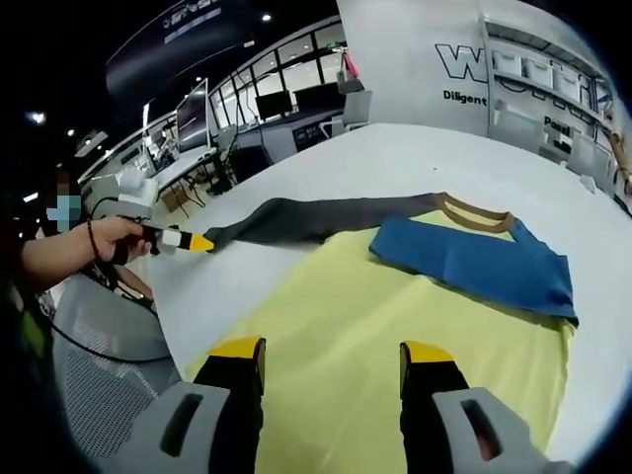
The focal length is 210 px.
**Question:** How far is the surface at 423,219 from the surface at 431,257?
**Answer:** 7.8 centimeters

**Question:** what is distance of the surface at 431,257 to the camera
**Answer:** 22.3 centimeters

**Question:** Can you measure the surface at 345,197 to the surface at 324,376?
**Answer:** 30.5 centimeters

